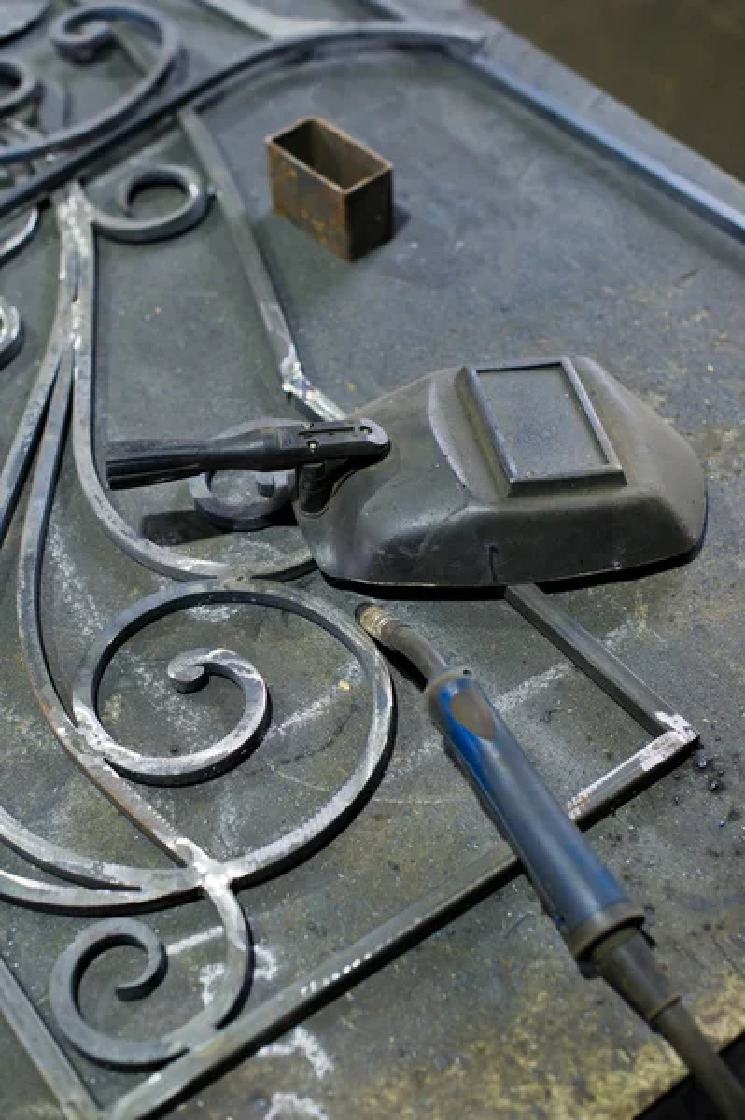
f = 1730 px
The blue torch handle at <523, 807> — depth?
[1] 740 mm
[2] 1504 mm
1
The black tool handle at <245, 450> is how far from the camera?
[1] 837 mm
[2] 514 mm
1
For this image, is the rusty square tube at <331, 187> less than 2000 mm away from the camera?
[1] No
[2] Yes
2
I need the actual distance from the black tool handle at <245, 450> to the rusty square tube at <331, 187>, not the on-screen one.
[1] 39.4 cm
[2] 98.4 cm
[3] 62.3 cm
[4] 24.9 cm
4
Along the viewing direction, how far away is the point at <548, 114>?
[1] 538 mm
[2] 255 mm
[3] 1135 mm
3
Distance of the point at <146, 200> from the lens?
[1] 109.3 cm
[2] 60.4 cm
1
